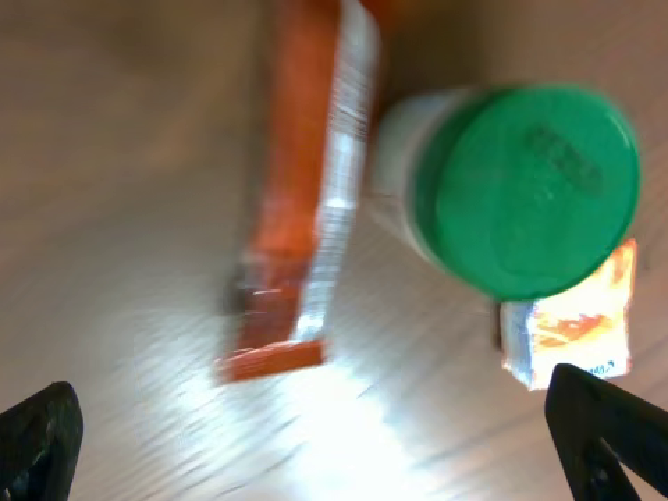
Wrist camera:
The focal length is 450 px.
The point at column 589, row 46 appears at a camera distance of 227 millimeters.
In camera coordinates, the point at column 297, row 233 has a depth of 219 millimeters.
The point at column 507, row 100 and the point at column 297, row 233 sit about 112 millimeters from each other.
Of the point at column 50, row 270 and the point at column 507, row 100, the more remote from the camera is the point at column 50, row 270.
